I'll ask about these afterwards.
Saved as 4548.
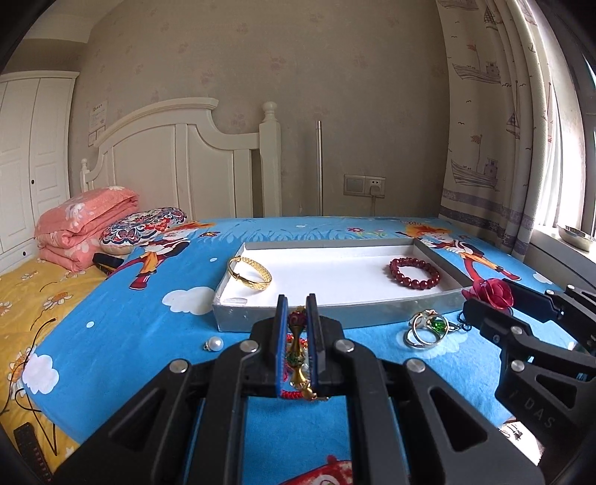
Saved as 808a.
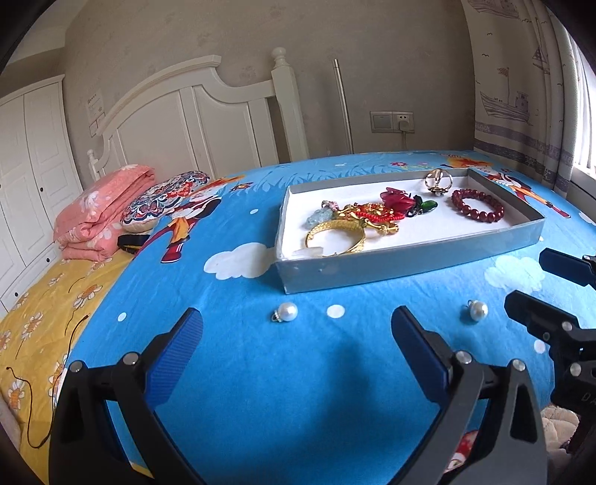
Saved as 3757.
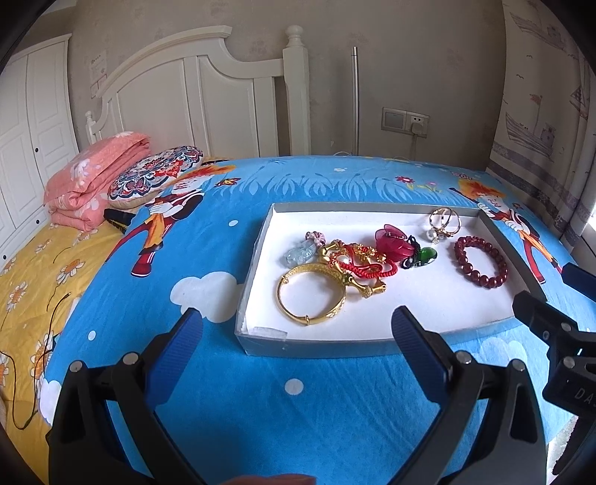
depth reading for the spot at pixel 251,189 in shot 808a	41.6cm
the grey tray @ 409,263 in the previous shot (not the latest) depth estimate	16.0cm
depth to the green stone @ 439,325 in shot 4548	19.1cm
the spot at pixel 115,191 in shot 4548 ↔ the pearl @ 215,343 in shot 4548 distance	116.5cm
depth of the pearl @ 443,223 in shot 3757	25.8cm
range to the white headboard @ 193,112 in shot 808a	81.6cm
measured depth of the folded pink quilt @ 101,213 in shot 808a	68.9cm
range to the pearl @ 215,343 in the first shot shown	17.8cm
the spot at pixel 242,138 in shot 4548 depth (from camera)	85.8cm
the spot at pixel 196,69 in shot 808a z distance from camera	69.4cm
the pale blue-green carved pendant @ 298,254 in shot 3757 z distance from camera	21.9cm
